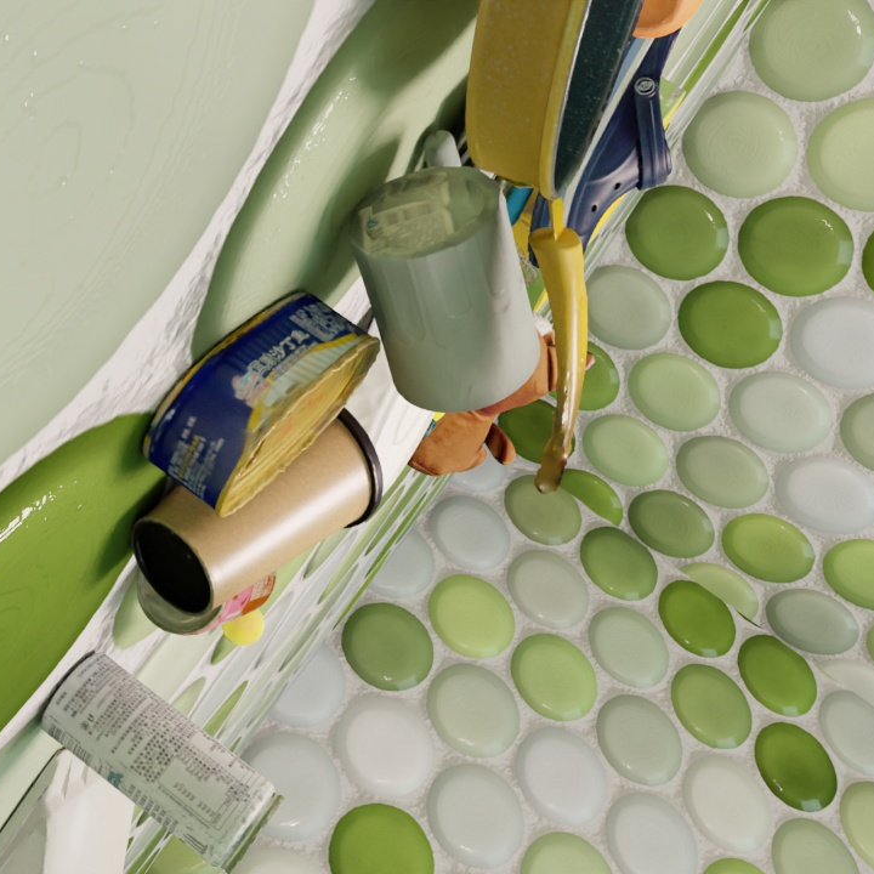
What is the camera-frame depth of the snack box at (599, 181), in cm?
109.6
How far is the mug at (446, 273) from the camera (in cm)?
59.7
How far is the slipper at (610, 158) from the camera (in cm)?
94.1
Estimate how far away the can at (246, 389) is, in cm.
55.1
